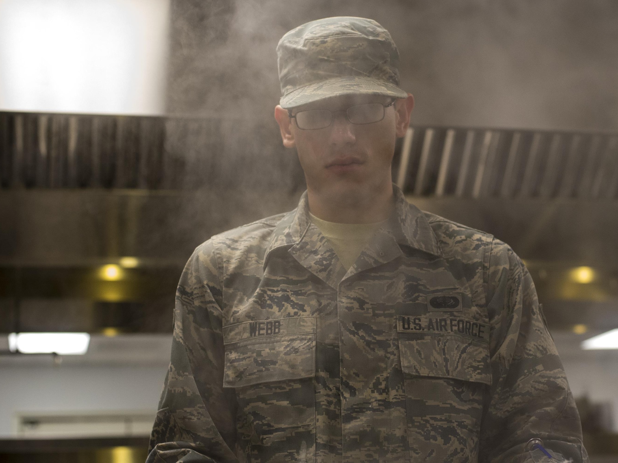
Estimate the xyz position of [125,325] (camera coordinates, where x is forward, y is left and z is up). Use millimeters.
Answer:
(2622, 762, -390)

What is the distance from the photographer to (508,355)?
921 mm

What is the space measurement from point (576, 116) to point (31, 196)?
1.68m

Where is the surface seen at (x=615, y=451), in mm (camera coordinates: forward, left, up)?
(2561, -1232, -887)

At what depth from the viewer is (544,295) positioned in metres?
2.56

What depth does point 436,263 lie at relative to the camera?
1004 millimetres

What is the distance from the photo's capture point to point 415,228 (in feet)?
3.39

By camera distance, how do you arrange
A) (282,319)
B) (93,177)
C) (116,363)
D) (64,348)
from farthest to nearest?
1. (116,363)
2. (64,348)
3. (93,177)
4. (282,319)

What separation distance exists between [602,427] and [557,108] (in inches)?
98.8

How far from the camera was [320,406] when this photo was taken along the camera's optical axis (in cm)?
89

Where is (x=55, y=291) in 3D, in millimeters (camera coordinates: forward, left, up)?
(2490, 998, -238)

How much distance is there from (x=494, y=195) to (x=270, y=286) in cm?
137

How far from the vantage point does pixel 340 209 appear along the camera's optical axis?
104cm

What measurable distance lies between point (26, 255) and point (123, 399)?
3.44m

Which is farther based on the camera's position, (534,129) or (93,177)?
(93,177)

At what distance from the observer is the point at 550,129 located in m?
1.57

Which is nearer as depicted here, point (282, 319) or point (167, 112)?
point (282, 319)

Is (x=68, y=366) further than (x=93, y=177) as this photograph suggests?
Yes

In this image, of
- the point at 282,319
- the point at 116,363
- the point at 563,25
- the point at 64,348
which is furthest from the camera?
the point at 116,363

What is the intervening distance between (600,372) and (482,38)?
167 inches

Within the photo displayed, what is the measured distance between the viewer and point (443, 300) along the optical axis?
97 cm

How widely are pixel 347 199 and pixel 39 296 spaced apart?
1.88m

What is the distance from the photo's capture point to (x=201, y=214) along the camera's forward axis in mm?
1949
